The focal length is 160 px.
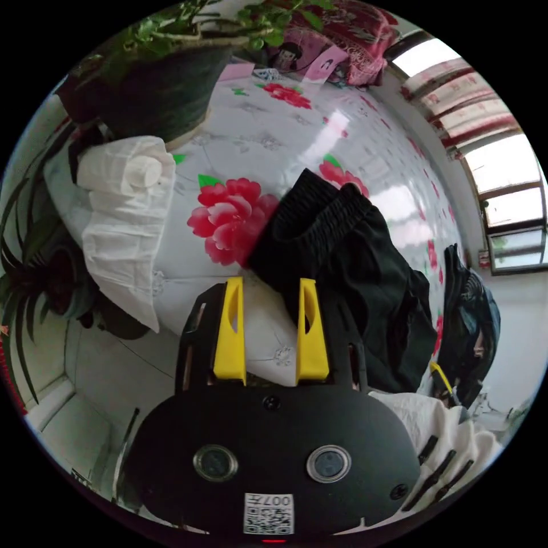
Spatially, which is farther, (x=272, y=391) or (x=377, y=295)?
(x=377, y=295)

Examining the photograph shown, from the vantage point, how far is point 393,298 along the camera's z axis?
0.738ft

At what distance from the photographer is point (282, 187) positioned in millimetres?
192

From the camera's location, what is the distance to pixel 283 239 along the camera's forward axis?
152 millimetres

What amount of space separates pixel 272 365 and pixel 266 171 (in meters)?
0.24

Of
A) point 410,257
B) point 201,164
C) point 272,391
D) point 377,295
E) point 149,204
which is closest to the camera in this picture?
point 272,391

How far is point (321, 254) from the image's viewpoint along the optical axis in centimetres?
15.1

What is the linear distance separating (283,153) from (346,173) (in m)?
0.13

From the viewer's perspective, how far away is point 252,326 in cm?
16.2

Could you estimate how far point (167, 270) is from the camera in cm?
13.4

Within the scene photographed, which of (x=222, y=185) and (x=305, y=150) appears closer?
(x=222, y=185)

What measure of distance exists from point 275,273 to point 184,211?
117 mm

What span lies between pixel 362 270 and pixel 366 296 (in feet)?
0.11

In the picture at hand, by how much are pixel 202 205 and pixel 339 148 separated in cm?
29.6

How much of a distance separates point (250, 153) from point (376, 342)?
1.095ft

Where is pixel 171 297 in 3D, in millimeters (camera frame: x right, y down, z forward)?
(-100, 17, 135)

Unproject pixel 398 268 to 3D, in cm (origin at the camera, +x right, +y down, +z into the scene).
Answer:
(21.7, -1.9, 23.5)

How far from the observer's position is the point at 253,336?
16.1cm

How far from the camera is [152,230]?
12.5 centimetres

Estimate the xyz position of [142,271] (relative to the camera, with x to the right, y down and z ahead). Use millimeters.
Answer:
(-123, -7, 119)

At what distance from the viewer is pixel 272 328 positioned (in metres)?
0.17

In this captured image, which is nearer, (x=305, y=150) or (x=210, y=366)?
(x=210, y=366)

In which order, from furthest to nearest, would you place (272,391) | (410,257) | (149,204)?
(410,257)
(149,204)
(272,391)
